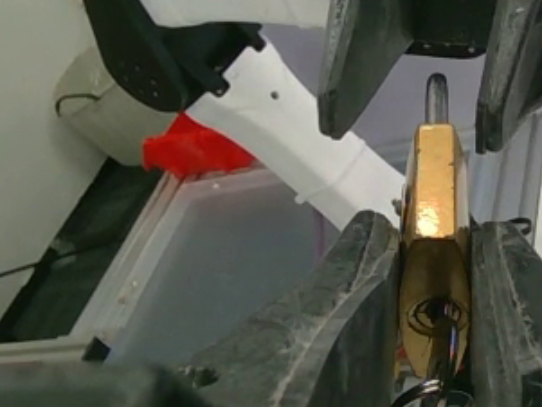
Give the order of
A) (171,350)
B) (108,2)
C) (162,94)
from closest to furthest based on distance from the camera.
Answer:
(108,2)
(162,94)
(171,350)

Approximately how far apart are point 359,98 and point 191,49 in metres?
0.339

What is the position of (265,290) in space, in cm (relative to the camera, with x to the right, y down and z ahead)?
(-0.1, 9.6, 89.9)

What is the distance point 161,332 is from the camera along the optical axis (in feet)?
3.100

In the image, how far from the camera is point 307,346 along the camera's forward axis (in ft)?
0.266

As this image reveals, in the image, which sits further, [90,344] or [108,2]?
[90,344]

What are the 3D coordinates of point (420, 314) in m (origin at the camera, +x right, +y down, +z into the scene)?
(0.025, 0.019, 0.130)

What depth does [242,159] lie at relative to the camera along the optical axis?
108.9 centimetres

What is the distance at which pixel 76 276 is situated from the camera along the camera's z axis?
8.474 ft

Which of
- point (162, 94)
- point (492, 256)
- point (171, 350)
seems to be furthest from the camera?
point (171, 350)

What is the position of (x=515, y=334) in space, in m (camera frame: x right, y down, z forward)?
(0.026, 0.014, 0.081)

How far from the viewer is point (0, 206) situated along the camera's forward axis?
8.623 ft

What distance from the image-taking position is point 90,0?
50.6 cm

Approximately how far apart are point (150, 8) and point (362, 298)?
43.3 centimetres

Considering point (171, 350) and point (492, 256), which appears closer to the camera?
point (492, 256)

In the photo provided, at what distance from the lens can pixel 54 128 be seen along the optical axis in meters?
2.835

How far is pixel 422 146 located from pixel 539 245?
0.618m

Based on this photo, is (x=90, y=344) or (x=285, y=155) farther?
(x=90, y=344)

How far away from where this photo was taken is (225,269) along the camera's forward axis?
3.160 ft

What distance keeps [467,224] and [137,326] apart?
0.871m

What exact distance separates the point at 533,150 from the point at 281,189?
0.341 meters

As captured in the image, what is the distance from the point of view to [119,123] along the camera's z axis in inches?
109.27

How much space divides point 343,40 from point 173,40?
0.343 metres
